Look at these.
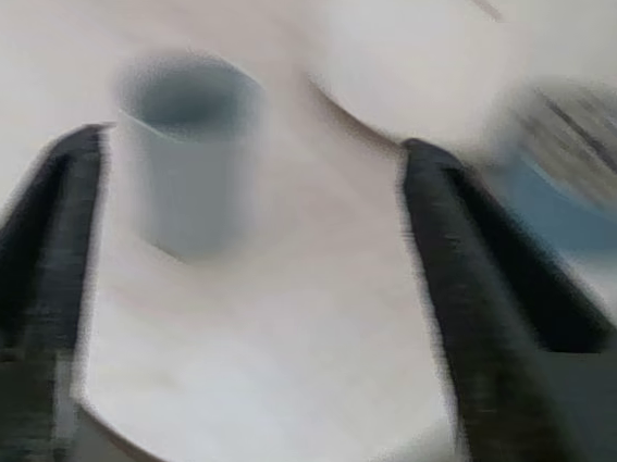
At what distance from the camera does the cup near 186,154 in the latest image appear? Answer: Its depth is about 39 cm.
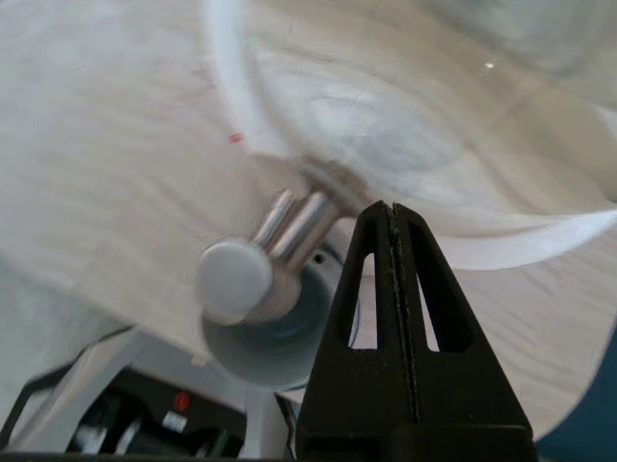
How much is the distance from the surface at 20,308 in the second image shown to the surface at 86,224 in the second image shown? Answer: My estimate is 100 cm.
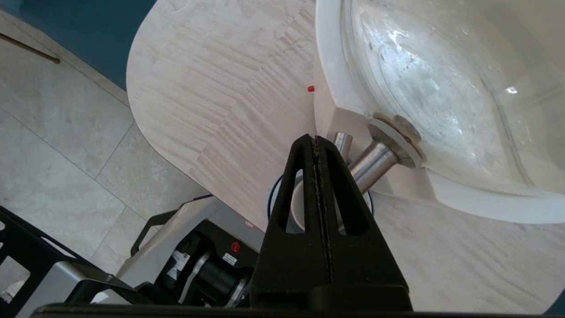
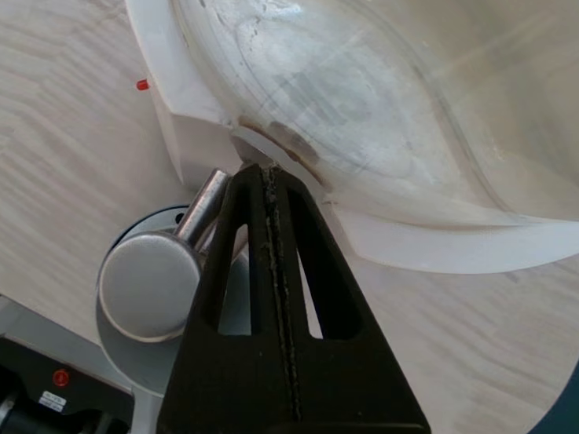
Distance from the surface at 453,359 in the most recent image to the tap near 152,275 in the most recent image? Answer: 35 cm
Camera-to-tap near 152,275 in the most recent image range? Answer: About 11 cm.
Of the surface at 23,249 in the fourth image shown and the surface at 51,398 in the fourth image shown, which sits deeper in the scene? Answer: The surface at 51,398 in the fourth image shown, by depth.
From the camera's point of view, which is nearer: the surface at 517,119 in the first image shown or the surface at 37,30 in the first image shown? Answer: It looks like the surface at 517,119 in the first image shown is nearer.
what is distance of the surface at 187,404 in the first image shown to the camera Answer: It's 40 cm away.
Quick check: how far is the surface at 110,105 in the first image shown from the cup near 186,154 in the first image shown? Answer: Just about 21 cm.
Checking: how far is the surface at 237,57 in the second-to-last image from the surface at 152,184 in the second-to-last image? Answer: About 105 cm apart.
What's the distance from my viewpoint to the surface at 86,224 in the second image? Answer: I'd say 40 cm.
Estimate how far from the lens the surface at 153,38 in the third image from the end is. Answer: About 41 cm from the camera.
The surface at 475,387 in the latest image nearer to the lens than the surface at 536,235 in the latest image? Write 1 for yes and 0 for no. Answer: 0
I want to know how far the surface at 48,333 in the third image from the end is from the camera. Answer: 119 cm.
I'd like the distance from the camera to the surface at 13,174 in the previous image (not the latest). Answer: It's about 139 cm away.
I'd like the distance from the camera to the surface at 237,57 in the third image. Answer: Close to 40 cm.
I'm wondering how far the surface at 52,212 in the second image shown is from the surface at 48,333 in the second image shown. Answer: I get 96 cm.
